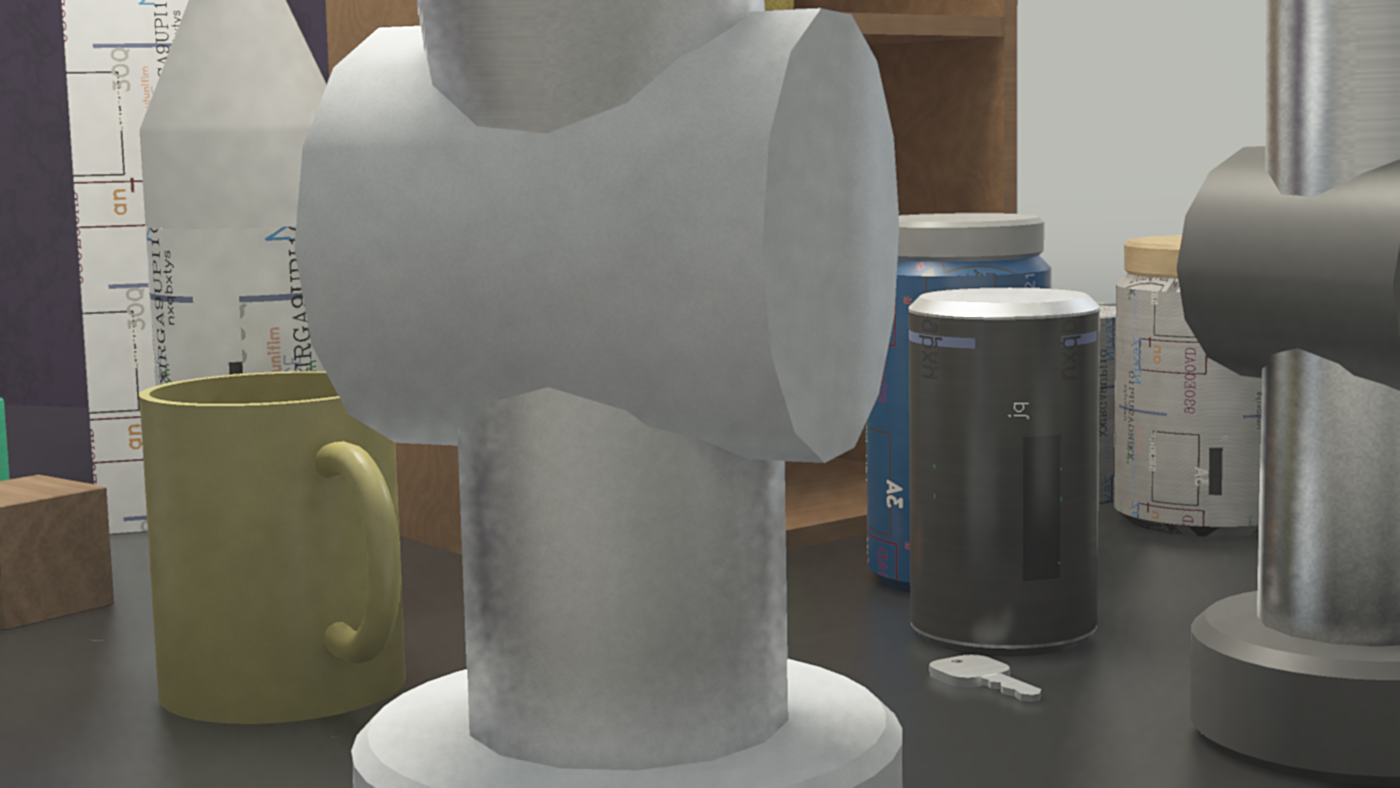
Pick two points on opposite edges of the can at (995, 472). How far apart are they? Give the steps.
Actual span: about 6.4 cm
Endpoints: (910, 472), (1098, 472)
Span in pixels = 1098 - 910 = 188 px
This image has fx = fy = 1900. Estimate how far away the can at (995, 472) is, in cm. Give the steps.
Distance from the camera = focal length * actual span / span in pixels = 1900 * 6.4 / 188 = 64.7 cm
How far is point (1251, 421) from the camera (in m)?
0.82
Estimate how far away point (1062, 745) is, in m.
0.56
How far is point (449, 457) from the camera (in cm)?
82.8
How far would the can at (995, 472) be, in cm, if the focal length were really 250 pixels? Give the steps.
Distance from the camera = focal length * actual span / span in pixels = 250 * 6.4 / 188 = 8.5 cm
